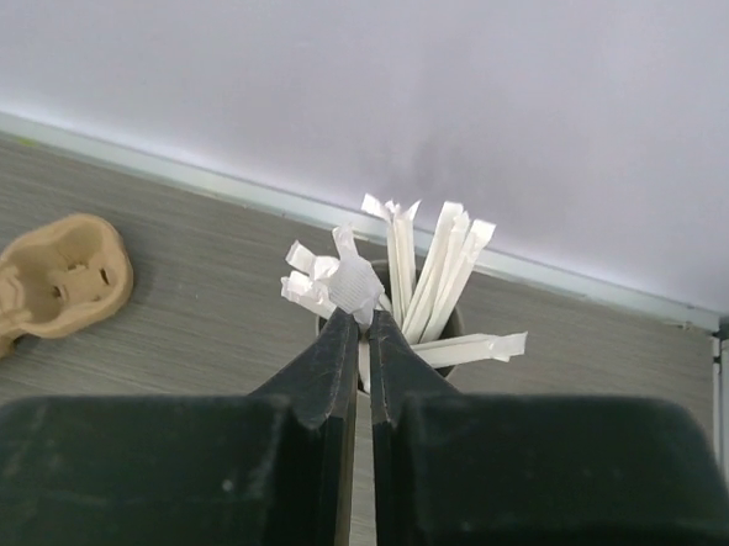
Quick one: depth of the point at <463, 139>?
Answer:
about 40.0 centimetres
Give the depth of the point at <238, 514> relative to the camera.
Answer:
about 3.8 centimetres
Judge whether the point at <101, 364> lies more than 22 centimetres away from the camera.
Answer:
yes
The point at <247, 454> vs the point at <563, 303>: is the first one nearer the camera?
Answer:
yes
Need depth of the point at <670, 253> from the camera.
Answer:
about 46.8 centimetres
